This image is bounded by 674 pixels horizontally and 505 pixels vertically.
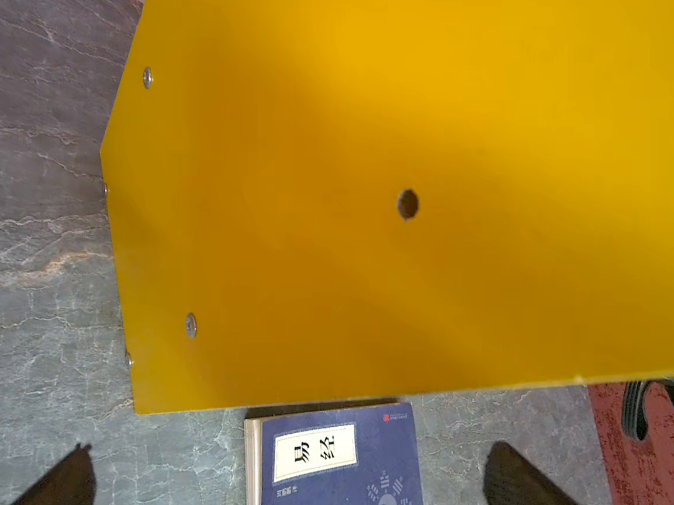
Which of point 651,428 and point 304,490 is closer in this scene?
point 304,490

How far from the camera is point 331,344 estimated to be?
0.348 ft

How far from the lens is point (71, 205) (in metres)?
0.28

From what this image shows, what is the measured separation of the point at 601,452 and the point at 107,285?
842mm

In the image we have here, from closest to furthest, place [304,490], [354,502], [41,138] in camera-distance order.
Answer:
[41,138], [304,490], [354,502]

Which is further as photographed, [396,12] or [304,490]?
[304,490]

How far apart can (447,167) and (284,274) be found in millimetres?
61

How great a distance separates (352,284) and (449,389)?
0.03m

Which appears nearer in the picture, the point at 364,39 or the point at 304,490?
the point at 364,39

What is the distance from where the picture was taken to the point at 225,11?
0.451 feet

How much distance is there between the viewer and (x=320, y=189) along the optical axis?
105mm

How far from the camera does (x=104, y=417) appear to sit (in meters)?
0.26

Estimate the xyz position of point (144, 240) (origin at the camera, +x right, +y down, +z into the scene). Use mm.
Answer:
(-120, -7, 230)

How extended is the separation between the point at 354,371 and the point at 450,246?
4.0cm

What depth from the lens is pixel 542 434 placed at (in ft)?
1.95

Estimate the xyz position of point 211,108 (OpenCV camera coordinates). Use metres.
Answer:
(-0.051, -0.054, 0.151)

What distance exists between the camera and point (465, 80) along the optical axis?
0.07 metres

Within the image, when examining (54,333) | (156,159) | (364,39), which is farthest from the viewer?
(54,333)

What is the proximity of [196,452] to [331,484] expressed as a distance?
0.412 ft

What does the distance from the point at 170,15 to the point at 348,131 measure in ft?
0.45

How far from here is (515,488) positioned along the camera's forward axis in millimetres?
89

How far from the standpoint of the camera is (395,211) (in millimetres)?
87

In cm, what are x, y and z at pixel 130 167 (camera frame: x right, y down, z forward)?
(-13.7, -5.2, 24.3)
